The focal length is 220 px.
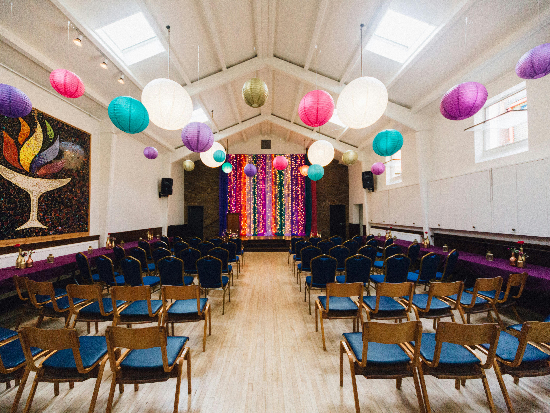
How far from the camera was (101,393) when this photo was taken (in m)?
1.89

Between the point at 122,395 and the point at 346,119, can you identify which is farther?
the point at 346,119

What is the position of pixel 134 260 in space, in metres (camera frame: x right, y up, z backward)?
(-2.08, -0.80, -3.21)

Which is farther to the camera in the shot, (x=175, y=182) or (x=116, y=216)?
(x=175, y=182)

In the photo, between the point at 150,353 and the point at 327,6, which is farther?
the point at 327,6

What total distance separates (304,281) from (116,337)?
431 cm

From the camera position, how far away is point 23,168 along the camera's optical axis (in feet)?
12.2

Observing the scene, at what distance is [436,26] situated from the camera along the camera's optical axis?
403 cm

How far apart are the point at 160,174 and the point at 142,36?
18.3ft

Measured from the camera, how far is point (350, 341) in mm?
1932

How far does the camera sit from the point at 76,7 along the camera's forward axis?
10.9ft

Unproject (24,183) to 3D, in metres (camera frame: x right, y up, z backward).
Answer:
(-4.45, 0.41, -3.74)

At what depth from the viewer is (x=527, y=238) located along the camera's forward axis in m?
3.99

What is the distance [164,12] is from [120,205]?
5035 mm

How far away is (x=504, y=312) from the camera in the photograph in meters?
3.67

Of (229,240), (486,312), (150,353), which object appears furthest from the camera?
(229,240)

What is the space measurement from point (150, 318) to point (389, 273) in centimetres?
333

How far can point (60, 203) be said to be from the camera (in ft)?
14.9

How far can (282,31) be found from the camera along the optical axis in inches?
205

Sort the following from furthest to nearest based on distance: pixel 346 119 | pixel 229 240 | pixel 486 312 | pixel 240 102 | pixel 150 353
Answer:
pixel 240 102, pixel 229 240, pixel 486 312, pixel 346 119, pixel 150 353

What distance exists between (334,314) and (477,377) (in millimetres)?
1220

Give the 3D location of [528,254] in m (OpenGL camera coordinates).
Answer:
(4.17, -0.79, -3.92)

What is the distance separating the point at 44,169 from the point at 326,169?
10453mm
